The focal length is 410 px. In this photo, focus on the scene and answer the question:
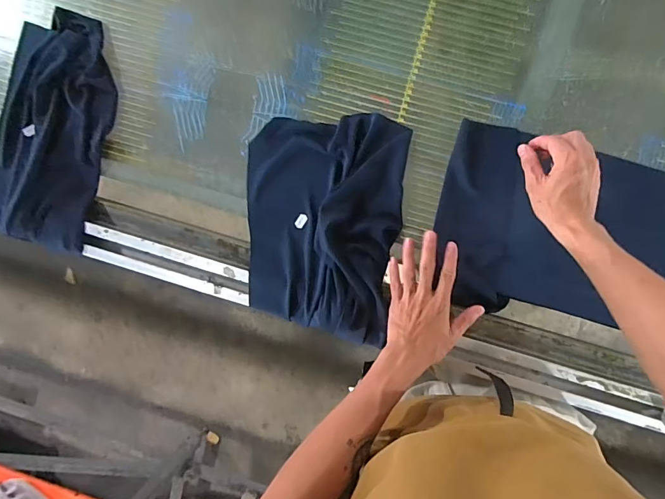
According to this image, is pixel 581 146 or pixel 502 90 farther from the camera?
pixel 502 90

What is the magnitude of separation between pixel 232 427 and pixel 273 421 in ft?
0.539

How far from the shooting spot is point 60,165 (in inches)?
26.42

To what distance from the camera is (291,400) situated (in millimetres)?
1530

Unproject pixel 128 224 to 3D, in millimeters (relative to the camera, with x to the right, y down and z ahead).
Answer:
(-325, -40, 693)

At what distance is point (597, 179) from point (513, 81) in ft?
0.600

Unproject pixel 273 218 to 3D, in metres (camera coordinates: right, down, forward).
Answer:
(-0.087, -0.046, 0.629)

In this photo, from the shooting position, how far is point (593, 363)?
56.6 cm

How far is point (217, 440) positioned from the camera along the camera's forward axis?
1628 millimetres

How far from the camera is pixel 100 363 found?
1.746 m

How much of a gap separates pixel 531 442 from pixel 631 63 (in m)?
0.503

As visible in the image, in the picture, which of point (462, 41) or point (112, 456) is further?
point (112, 456)

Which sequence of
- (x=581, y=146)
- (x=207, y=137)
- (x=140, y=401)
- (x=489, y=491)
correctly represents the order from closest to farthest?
1. (x=489, y=491)
2. (x=581, y=146)
3. (x=207, y=137)
4. (x=140, y=401)

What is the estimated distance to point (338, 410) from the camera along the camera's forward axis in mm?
473

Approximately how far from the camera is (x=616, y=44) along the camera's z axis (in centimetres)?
51.4

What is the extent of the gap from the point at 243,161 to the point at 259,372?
108.1cm

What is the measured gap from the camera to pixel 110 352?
1.740 m

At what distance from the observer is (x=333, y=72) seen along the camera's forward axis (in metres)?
0.595

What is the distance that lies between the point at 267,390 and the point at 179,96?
1174mm

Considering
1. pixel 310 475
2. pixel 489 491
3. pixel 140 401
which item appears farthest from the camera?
pixel 140 401

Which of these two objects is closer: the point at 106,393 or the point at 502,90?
the point at 502,90

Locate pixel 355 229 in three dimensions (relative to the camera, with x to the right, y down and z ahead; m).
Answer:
(0.035, -0.029, 0.588)

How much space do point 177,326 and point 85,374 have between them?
517mm
